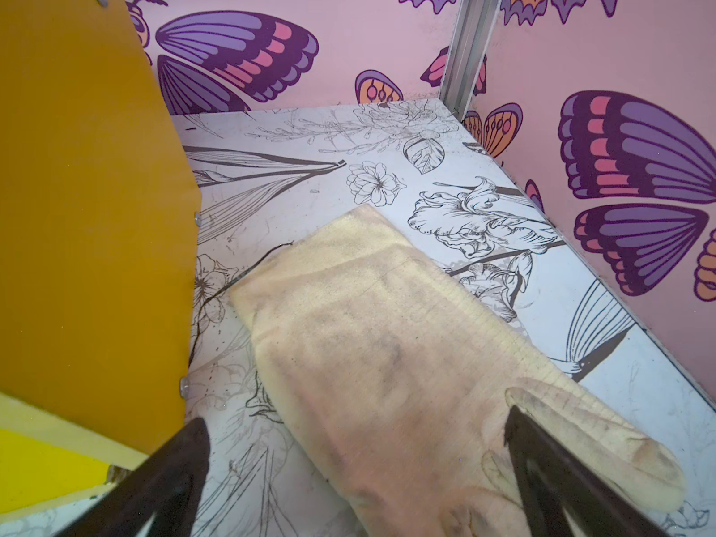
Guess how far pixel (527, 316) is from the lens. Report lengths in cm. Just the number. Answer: 21.0
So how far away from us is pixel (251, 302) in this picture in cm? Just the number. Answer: 18.8
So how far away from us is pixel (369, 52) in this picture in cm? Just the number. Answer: 37.9
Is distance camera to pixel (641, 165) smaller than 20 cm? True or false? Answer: False.
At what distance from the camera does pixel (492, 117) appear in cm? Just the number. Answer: 40.1
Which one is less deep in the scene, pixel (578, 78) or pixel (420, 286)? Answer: pixel (420, 286)
